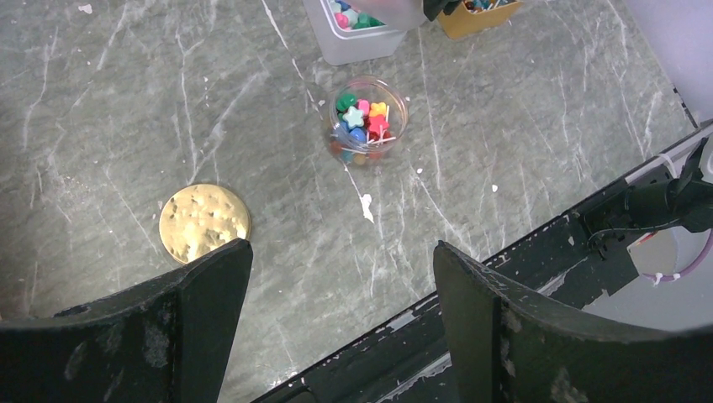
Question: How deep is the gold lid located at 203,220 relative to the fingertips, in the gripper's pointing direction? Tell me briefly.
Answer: Close to 5.0 in.

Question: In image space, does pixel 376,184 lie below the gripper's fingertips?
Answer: No.

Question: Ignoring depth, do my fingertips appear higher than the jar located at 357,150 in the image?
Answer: No.

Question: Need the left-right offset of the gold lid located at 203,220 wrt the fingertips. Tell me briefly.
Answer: From here, 5.6 in left.

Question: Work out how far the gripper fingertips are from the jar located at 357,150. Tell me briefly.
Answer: 10.0 in.

